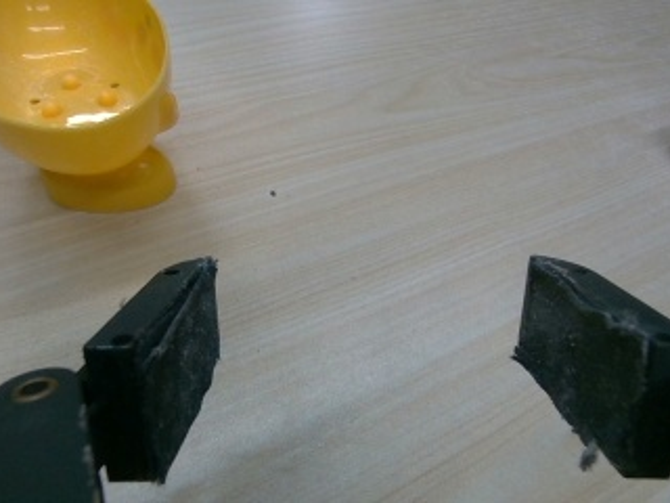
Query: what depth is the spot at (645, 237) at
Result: 0.212 meters
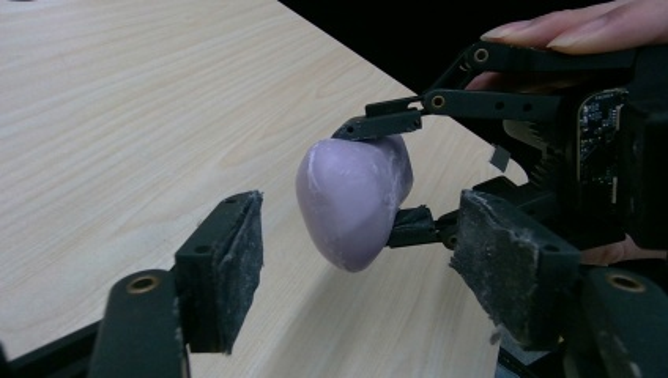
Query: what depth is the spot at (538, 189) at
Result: 0.150 meters
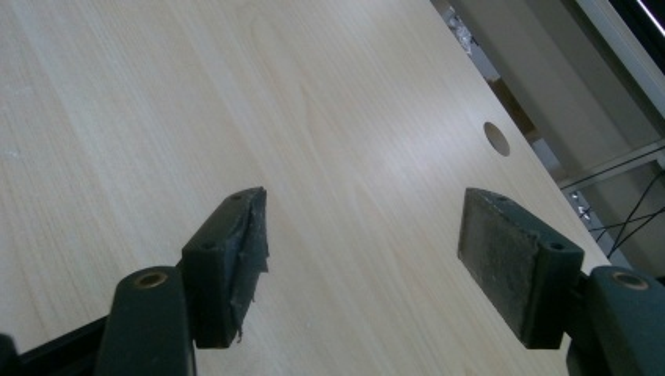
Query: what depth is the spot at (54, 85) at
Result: 0.164 meters
